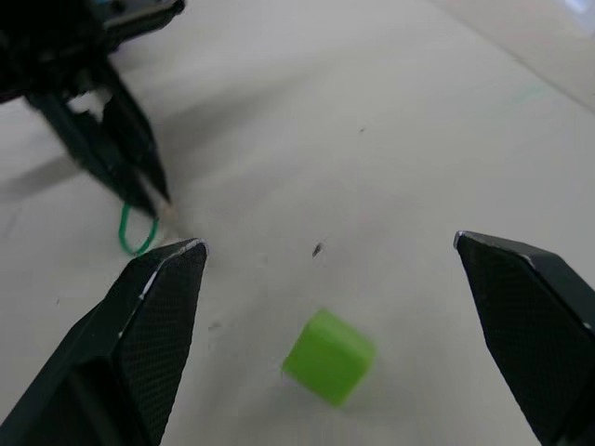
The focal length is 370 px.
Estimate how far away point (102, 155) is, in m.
0.150
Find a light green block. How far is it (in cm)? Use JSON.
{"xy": [330, 355], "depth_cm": 13.1}
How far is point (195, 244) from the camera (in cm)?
10.0
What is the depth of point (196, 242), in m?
0.101
